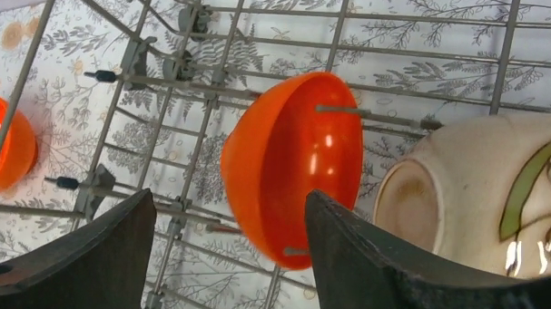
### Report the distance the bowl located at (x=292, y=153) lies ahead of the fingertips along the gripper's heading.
2.8 inches

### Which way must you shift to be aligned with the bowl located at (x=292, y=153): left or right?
right

